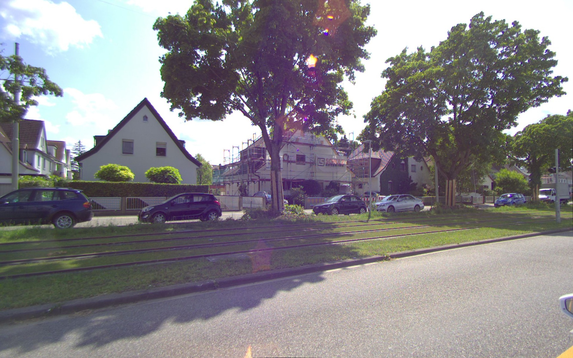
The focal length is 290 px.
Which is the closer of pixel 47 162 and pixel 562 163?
pixel 562 163

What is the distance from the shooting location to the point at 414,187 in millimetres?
40080

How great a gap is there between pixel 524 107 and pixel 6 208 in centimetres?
3074

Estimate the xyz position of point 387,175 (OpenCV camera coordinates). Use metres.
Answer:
(13.83, -0.71, 40.99)

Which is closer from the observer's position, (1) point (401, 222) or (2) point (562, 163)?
(1) point (401, 222)

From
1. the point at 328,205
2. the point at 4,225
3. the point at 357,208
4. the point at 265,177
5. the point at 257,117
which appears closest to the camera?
the point at 4,225

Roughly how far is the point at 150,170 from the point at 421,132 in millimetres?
20635

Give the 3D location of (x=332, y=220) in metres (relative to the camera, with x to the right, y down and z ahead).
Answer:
(2.13, 1.84, 14.45)

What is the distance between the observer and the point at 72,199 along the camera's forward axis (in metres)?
11.9

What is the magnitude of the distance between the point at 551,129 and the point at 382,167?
17829mm

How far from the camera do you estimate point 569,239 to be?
340 inches

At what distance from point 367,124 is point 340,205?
1266 cm

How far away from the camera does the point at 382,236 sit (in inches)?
374

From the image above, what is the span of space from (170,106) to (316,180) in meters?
19.9

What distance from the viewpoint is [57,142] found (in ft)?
181

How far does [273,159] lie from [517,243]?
11406 mm

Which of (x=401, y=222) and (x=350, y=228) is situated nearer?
(x=350, y=228)

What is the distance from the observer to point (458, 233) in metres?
9.92

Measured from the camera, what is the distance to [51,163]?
156ft

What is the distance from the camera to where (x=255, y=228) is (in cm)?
1134

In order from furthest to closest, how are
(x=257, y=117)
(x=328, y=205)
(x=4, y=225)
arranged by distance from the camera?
(x=328, y=205) → (x=257, y=117) → (x=4, y=225)

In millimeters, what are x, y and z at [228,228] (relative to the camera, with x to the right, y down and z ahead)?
(-2363, 1773, 11566)

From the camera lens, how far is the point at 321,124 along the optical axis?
61.2 feet
